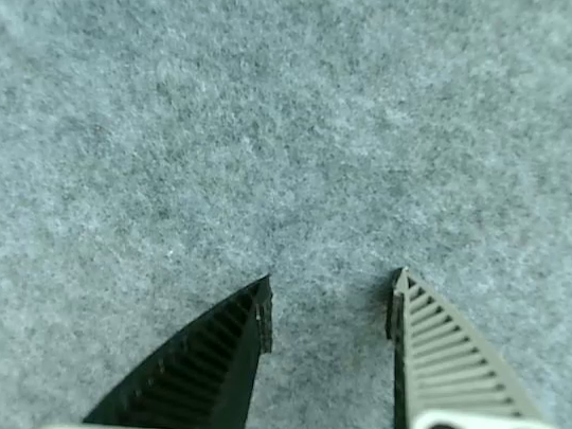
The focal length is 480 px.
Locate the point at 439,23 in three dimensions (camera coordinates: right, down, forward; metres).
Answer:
(0.044, -0.055, 0.139)

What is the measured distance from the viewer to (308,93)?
14.9cm

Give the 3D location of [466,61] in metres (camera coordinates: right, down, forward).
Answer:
(0.053, -0.045, 0.140)

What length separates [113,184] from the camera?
0.538ft

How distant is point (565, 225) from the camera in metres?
0.14

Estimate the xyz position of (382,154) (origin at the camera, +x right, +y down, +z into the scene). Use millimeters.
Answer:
(30, -19, 148)

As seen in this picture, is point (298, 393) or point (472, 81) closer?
point (472, 81)

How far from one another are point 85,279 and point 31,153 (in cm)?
4.7

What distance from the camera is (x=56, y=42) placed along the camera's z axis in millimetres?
159

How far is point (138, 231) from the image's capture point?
0.544 ft

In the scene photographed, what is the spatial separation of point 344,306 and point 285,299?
0.02 m

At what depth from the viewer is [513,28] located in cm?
13.6

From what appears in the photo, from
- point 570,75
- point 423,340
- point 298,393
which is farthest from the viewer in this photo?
point 298,393

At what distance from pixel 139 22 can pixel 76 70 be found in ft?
0.09

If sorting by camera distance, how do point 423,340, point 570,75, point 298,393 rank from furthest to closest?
point 298,393 → point 570,75 → point 423,340

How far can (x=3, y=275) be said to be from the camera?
177 mm

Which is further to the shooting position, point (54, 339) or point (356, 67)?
point (54, 339)

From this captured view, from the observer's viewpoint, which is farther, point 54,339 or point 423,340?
point 54,339

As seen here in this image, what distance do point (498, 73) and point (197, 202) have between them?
10.1 centimetres

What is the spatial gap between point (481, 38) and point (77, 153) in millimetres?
133

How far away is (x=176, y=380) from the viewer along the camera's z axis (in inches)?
3.73

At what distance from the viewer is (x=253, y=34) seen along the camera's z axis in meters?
0.15

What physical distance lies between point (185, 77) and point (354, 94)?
0.176 ft
